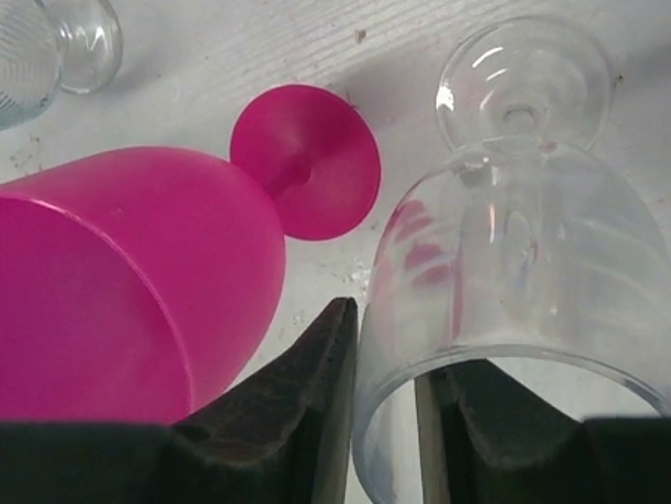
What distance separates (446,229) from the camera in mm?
126

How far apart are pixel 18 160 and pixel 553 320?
337 mm

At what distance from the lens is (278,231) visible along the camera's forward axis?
20.5 cm

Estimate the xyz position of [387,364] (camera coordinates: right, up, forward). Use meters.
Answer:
(0.009, -0.019, 0.111)

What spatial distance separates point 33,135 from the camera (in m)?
0.35

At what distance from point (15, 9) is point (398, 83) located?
0.15 metres

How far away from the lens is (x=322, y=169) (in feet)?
0.98

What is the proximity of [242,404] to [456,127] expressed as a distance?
0.21 meters

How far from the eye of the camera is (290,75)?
289 mm

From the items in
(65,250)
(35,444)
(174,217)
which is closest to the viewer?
(35,444)

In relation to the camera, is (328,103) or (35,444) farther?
(328,103)

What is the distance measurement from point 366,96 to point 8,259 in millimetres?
156

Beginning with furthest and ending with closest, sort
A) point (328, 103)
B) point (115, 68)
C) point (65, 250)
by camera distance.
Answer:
1. point (115, 68)
2. point (328, 103)
3. point (65, 250)

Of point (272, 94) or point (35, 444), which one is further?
point (272, 94)

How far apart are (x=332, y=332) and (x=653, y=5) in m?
0.19

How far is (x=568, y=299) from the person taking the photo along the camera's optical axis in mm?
109

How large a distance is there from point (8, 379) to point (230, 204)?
0.263 feet

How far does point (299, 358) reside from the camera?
104mm

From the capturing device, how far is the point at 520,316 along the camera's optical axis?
0.10 meters

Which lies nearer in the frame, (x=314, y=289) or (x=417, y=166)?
(x=417, y=166)

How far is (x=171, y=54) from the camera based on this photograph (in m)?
0.31

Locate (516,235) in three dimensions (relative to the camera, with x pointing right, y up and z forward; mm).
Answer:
(34, 3, 119)

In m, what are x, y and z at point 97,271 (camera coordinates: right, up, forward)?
(-0.075, -0.006, 0.215)
